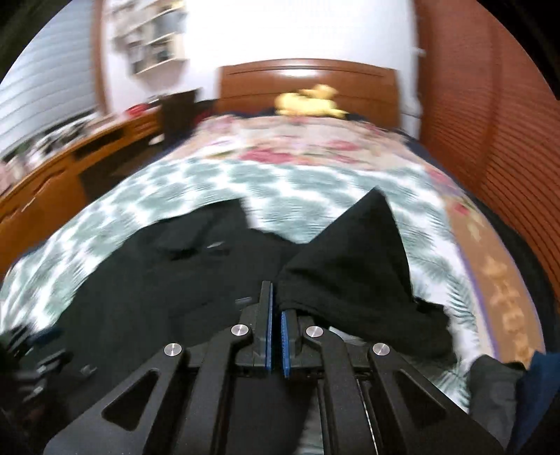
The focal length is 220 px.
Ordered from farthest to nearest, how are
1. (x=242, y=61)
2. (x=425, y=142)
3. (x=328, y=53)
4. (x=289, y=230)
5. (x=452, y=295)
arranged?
1. (x=242, y=61)
2. (x=328, y=53)
3. (x=425, y=142)
4. (x=289, y=230)
5. (x=452, y=295)

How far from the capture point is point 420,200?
0.48 meters

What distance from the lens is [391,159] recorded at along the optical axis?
0.72m

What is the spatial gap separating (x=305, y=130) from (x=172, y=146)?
2.646ft

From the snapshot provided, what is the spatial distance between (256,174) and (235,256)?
1.299 ft

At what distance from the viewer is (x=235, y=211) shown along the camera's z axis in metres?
0.47

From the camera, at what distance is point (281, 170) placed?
714 mm

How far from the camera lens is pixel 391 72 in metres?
1.14

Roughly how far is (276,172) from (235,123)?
883 mm

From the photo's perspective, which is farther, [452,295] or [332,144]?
[332,144]

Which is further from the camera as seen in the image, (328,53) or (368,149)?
(328,53)

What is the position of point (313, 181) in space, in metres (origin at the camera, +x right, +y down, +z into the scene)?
(0.119, -0.155, 0.629)

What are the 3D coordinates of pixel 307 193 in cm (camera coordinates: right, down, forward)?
(9.1, -10.5, 57.2)

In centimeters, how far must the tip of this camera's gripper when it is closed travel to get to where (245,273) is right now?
21.9

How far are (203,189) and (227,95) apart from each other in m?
1.36

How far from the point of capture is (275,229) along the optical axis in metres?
0.46

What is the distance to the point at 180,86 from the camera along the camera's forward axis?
1.60 metres

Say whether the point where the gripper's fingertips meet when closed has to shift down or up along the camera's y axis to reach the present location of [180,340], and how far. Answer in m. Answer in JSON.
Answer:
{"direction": "down", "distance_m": 0.114}

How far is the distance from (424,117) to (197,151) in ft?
4.63

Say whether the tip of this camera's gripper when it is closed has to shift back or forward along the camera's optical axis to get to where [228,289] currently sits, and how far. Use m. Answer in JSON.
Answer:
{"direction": "forward", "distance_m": 0.196}

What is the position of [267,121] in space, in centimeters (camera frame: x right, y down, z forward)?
(-3.9, -73.2, 129.1)

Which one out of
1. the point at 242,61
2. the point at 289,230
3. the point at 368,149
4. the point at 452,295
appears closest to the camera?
the point at 452,295

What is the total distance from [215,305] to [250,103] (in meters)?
1.65

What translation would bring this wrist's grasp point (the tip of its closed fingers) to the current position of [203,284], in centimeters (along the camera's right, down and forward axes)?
(-11.8, 4.9, 20.7)

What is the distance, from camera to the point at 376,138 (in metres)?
1.05

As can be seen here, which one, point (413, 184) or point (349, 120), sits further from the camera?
point (349, 120)

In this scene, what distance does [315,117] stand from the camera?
127.5 cm
